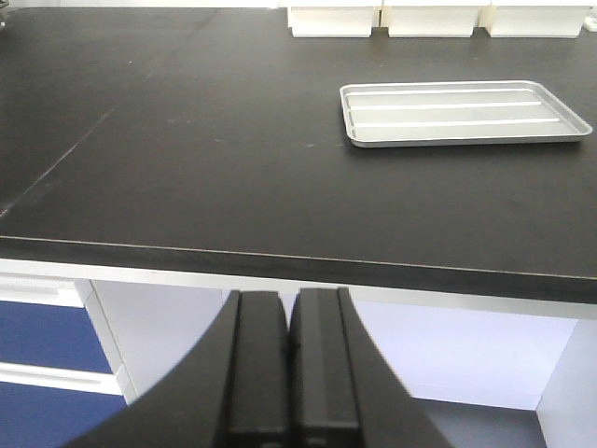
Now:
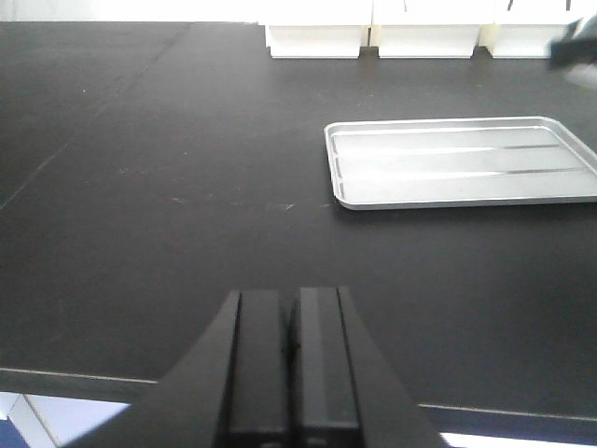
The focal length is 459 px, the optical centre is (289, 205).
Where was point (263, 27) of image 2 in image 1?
[285, 10]
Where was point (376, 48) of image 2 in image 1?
[386, 28]
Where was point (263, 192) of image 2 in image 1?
[289, 136]
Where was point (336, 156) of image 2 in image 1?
[349, 110]
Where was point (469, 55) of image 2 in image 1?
[469, 34]
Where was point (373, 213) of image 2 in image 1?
[379, 150]
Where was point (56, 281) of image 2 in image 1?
[129, 192]
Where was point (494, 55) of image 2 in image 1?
[492, 34]
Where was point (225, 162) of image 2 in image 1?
[256, 115]
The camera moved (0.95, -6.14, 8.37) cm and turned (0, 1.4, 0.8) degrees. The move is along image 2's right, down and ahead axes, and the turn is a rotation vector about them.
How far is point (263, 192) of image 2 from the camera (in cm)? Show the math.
Match in image 1: (289, 136)
Lens distortion: small
Without the rotation = (289, 136) rotated by (0, -1.4, -0.8) degrees = (277, 136)
Shift in y = 136 − 192 = -56 px
Pixels from centre = 136 − 205 = -69 px
Depth = (focal length × move down − pixels from centre × move ahead) ÷ shift = (459 × (-6.14) − (-69) × 8.37) ÷ (-56) = (-2818.26 − (-577.53)) ÷ (-56) = -2240.73 ÷ (-56) = 40.0 cm
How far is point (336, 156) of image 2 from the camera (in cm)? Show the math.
Match in image 1: (349, 110)
Lens distortion: small
Without the rotation = (349, 110) rotated by (0, -1.4, -0.8) degrees = (336, 110)
Shift in y = 110 − 156 = -46 px
Pixels from centre = 110 − 205 = -95 px
Depth = (focal length × move down − pixels from centre × move ahead) ÷ shift = (459 × (-6.14) − (-95) × 8.37) ÷ (-46) = (-2818.26 − (-795.15)) ÷ (-46) = -2023.11 ÷ (-46) = 44.0 cm
